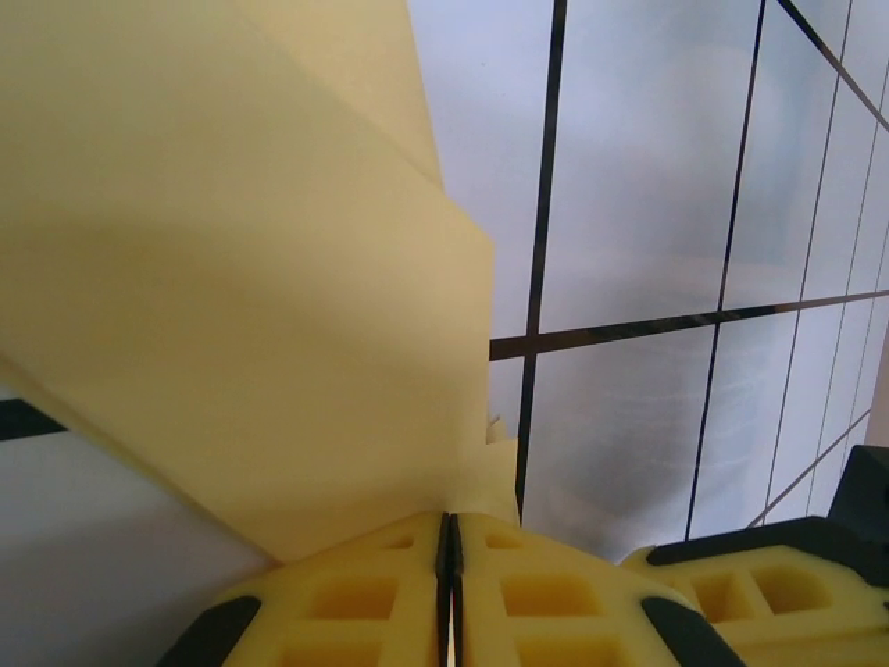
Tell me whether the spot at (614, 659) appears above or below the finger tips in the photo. In the photo, the spot at (614, 659) is below the finger tips.
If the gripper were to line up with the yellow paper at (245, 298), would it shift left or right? The answer is left.
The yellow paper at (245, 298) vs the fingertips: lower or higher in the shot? In the shot, the yellow paper at (245, 298) appears higher than the fingertips.
